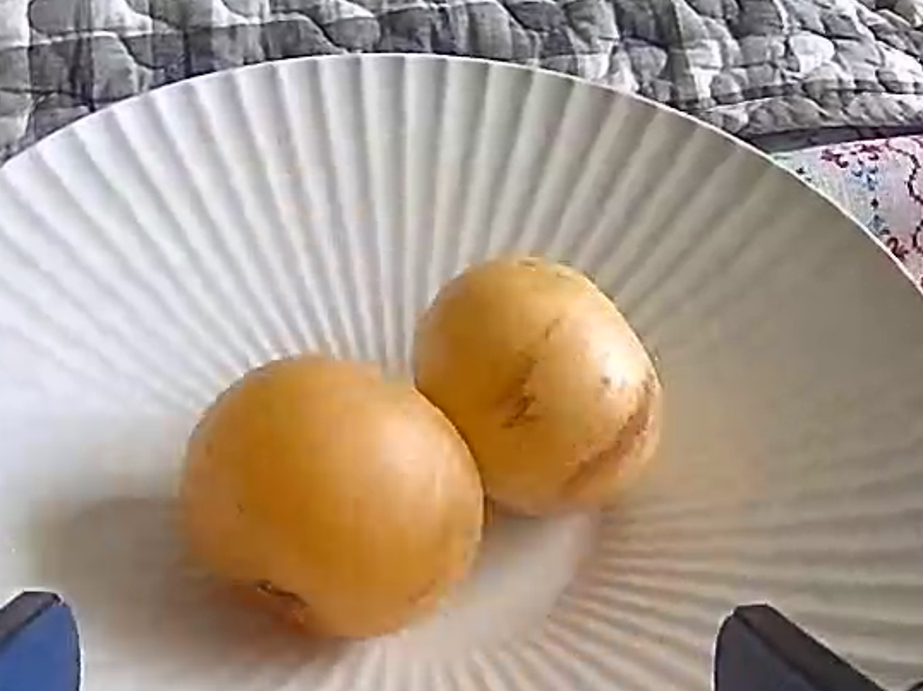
**Question:** teleop here, will the tan round fruit located at (326, 487) fit between the pads at 2.5 cm open? Reply YES or NO.
**Answer:** NO

**Question:** So how far away from us is the tan round fruit located at (326, 487) in this picture? Report lengths in centimetres. Roughly is fine.
**Answer:** 20 cm

